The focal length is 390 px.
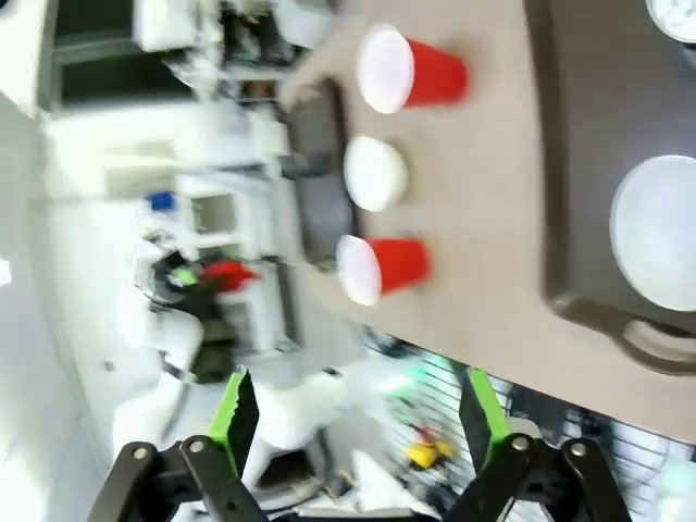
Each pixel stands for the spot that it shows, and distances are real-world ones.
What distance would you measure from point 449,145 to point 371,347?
634 millimetres

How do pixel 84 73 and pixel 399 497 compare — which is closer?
pixel 399 497

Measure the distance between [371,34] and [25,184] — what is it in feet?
12.486

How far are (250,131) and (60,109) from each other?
2.145 m

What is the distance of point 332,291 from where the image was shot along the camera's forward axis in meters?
0.920

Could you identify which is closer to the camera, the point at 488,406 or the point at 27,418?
the point at 488,406

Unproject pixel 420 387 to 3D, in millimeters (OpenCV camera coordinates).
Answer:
(172, 287, 911)

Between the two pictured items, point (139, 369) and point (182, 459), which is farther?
point (139, 369)

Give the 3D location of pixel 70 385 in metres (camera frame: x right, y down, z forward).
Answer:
(-2.904, 1.217, 3.257)

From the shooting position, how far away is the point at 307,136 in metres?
0.875

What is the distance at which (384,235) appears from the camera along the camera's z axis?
0.681 meters

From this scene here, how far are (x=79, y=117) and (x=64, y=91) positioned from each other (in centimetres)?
37.6

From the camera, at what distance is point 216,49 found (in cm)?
229.4

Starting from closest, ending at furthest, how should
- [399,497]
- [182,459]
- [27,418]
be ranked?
1. [182,459]
2. [399,497]
3. [27,418]

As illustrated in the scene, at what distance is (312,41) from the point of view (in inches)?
95.60

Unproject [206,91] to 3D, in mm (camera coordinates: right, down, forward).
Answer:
(-1055, -1305, 2582)

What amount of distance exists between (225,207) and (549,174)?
402.6 cm

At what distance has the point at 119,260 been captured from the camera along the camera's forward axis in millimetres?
3605

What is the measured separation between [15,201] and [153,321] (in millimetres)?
3234

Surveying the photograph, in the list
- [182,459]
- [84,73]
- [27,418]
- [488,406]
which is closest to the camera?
[182,459]

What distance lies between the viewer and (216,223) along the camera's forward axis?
158.39 inches

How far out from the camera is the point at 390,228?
2.161 feet

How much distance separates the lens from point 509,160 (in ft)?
1.358
